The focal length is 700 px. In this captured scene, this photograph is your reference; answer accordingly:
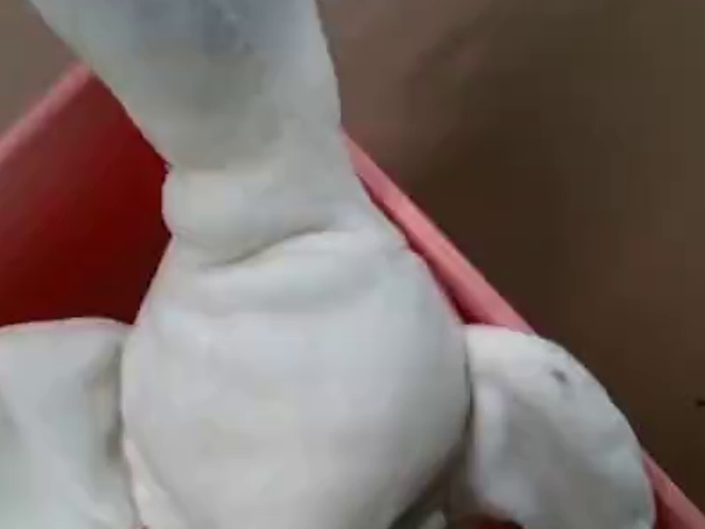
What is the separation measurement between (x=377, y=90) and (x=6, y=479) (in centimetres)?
16.5

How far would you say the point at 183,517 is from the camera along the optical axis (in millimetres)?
125

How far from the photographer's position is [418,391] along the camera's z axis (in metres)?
0.116

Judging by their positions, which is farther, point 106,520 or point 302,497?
point 106,520

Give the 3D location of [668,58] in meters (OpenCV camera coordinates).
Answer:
(0.111, -0.072, 0.248)

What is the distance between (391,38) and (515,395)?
6.04 inches

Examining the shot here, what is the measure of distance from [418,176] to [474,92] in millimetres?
35

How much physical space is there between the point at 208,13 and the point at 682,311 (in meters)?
0.207

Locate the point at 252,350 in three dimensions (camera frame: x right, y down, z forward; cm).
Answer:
(-1.7, 1.4, 11.6)

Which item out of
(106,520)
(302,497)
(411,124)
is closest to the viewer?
(302,497)

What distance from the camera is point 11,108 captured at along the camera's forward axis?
9.08 inches

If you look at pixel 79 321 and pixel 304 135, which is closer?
pixel 304 135

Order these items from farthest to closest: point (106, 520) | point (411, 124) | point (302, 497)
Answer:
point (411, 124) > point (106, 520) > point (302, 497)

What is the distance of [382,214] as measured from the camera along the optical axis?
0.133m

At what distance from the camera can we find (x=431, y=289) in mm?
124

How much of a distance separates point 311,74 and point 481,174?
137mm

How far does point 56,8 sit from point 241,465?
2.99 inches

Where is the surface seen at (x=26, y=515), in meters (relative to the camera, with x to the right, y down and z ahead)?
(-0.066, 0.051, 0.137)

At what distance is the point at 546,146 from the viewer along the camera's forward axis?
0.244 meters

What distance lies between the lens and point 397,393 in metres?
0.115

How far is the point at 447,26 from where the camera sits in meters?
0.242

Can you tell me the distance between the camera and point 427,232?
0.134m

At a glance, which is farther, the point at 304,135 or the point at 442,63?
the point at 442,63
